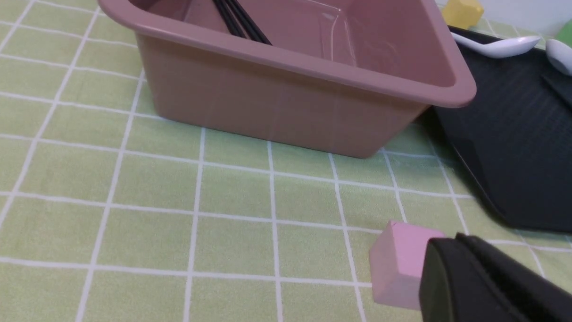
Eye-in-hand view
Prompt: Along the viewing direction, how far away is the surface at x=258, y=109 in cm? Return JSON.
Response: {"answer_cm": 27.9}

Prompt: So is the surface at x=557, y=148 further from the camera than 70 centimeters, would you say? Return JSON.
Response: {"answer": false}

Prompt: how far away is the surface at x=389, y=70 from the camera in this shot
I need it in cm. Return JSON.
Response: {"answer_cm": 35.8}

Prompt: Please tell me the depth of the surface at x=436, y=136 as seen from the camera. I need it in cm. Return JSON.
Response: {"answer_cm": 37.6}

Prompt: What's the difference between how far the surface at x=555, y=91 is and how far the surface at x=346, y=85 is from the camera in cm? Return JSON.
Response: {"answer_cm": 24.0}

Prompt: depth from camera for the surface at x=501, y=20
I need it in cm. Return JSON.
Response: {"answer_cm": 62.6}

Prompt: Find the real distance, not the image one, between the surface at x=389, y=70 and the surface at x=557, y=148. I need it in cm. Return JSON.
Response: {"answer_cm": 18.7}

